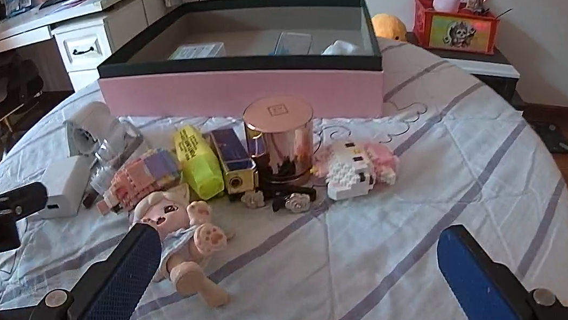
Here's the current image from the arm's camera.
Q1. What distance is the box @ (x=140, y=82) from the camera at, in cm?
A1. about 29 cm

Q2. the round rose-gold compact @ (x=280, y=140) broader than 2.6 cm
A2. yes

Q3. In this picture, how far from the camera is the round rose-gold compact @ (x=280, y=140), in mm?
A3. about 203 mm

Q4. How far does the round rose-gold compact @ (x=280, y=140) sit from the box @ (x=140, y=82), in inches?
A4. about 7 in

